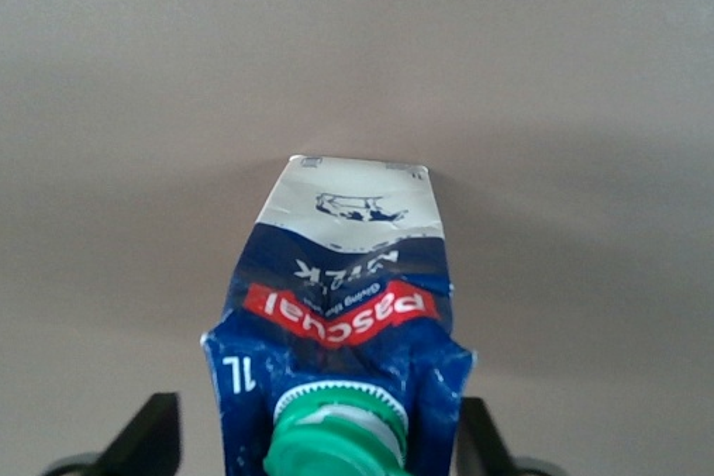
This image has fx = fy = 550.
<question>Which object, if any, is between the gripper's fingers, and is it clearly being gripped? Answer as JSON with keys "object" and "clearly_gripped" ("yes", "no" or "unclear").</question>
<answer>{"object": "milk carton", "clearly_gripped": "unclear"}</answer>
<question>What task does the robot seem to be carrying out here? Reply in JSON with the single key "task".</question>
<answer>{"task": "grasping or handling a milk carton"}</answer>
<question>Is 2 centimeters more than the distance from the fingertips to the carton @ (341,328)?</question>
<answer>No</answer>
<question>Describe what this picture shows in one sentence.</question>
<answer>A blue and white Pascual milk carton with a green cap and a red label band appears upside down in view against a plain beige surface, with dark gripper fingers on either side of its capped end.</answer>
